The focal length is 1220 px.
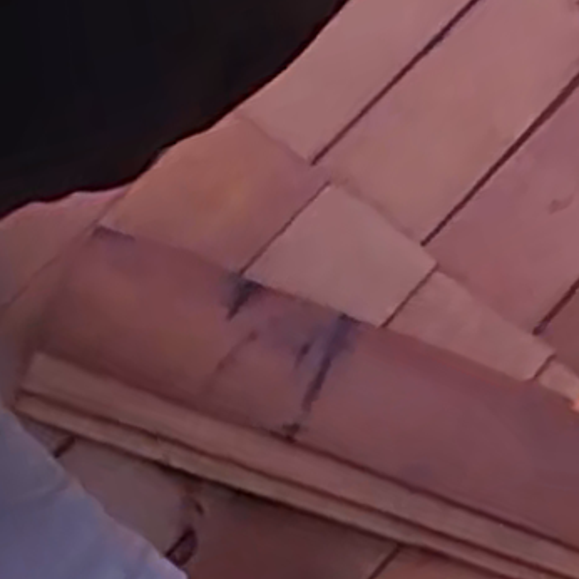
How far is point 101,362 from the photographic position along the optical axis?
65.5 centimetres

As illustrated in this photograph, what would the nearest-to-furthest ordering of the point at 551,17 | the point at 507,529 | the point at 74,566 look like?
the point at 74,566 < the point at 507,529 < the point at 551,17

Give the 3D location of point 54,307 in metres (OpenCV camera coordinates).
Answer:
(-0.127, 0.010, 0.665)

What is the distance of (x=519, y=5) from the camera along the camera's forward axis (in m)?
0.801

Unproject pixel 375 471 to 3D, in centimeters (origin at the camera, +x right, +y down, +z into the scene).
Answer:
(4.6, 9.7, 64.2)

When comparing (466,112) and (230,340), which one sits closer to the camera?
(230,340)

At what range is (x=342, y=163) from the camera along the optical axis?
28.81 inches

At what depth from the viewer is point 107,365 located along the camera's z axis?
2.146ft

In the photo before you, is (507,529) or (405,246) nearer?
(507,529)

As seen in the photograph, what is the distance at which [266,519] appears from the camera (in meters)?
0.633

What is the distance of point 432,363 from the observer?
657mm

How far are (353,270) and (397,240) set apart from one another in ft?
0.103

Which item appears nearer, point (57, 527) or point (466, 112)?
point (57, 527)

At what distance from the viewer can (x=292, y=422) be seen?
2.118 feet

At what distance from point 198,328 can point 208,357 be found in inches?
0.66

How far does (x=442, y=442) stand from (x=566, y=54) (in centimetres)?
28.9

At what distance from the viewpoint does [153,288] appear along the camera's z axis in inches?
26.35

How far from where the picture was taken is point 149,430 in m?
0.641

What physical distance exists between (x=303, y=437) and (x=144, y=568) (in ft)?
0.832

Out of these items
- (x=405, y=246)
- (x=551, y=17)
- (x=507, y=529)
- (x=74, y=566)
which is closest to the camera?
(x=74, y=566)

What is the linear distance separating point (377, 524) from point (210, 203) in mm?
220

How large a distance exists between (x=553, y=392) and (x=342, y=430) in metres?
0.123

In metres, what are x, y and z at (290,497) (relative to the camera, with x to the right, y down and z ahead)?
(0.000, 0.110, 0.639)
